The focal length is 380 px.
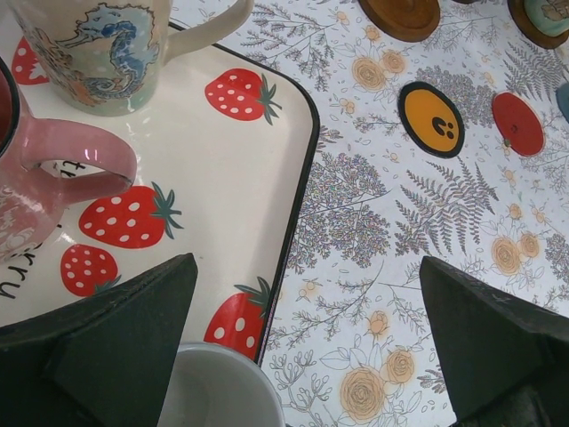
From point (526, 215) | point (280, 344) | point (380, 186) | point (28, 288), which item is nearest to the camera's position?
point (28, 288)

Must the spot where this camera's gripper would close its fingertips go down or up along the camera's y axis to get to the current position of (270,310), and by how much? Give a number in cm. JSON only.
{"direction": "down", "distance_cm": 4.9}

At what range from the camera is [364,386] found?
0.969 ft

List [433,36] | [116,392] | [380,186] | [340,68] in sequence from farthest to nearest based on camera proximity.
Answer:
[433,36], [340,68], [380,186], [116,392]

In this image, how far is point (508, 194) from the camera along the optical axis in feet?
1.342

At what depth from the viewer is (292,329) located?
291mm

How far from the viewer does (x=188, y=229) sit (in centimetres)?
28.5

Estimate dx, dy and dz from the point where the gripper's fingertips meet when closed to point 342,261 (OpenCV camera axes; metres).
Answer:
(0.041, 0.021, 0.172)

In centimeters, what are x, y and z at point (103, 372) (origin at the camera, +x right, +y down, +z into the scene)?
(-4.0, 3.5, 8.7)

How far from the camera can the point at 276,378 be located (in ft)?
0.908

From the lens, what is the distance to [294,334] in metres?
0.290

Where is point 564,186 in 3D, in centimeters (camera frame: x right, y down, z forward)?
(34.6, -3.4, 44.6)

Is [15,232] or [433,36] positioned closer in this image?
[15,232]

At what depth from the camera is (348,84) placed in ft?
1.243

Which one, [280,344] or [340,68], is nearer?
[280,344]

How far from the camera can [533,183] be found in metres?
0.428

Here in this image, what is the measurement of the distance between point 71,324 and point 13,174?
11.4 cm

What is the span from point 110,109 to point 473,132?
0.365m

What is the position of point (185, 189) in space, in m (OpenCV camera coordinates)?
(-0.074, -0.018, 0.293)

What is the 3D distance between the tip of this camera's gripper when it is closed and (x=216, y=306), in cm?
14.6

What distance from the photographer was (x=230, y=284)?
0.283 metres

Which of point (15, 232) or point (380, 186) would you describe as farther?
point (380, 186)

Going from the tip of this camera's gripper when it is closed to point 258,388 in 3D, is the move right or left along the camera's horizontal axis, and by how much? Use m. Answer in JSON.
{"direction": "left", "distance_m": 0.021}

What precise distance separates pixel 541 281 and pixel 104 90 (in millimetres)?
441

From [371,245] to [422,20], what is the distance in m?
0.284

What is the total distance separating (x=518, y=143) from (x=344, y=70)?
236 millimetres

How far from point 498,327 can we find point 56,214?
0.809 ft
